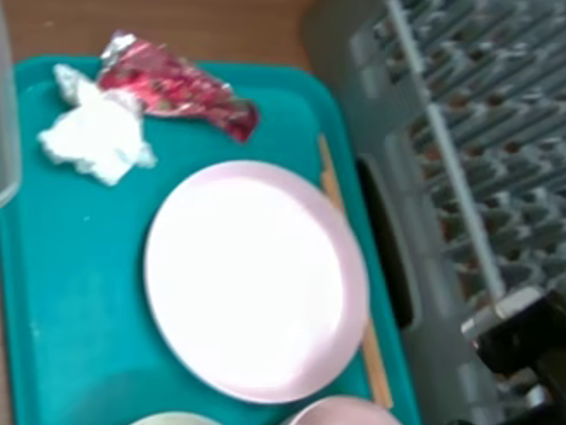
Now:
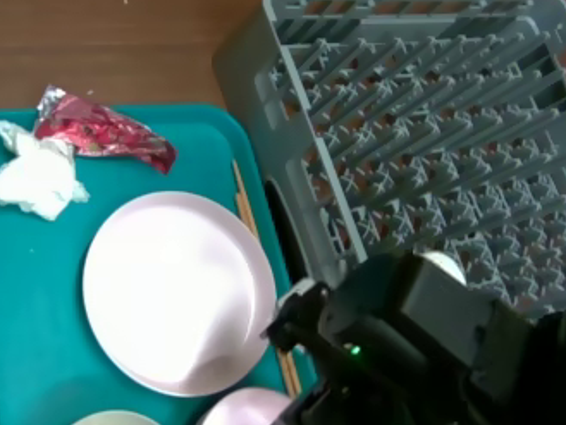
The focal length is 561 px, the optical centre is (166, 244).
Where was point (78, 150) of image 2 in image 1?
[146, 108]
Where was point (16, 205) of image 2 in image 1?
[72, 164]
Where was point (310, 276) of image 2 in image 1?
[409, 270]
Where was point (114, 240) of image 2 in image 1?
[183, 212]
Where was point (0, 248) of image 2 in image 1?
[52, 213]
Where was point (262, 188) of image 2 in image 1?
[353, 167]
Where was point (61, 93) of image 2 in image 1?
[130, 40]
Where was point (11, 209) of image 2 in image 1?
[66, 168]
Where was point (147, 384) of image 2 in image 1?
[215, 384]
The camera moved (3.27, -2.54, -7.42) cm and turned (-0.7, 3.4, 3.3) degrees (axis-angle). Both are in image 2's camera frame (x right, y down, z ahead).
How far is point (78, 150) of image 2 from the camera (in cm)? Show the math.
Same point in image 1: (146, 108)
Lens distortion: small
With the camera's turn undone = (146, 108) rotated by (0.7, -3.4, -3.3) degrees = (104, 102)
Shift in y = 102 - 150 = -48 px
Pixels from centre = 102 - 244 = -142 px
Depth = (focal length * move down - pixels from centre * move ahead) / shift = (561 * (-2.54) - (-142) * (-7.42)) / (-48) = (-1424.94 - 1053.64) / (-48) = -2478.58 / (-48) = 51.6 cm
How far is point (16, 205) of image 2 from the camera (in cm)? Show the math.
Same point in image 1: (72, 164)
Lens distortion: small
With the camera's turn undone = (72, 164) rotated by (0.7, -3.4, -3.3) degrees = (32, 163)
Shift in y = 163 - 205 = -42 px
Pixels from centre = 163 - 244 = -81 px
Depth = (focal length * move down - pixels from centre * move ahead) / shift = (561 * (-2.54) - (-81) * (-7.42)) / (-42) = (-1424.94 - 601.02) / (-42) = -2025.96 / (-42) = 48.2 cm
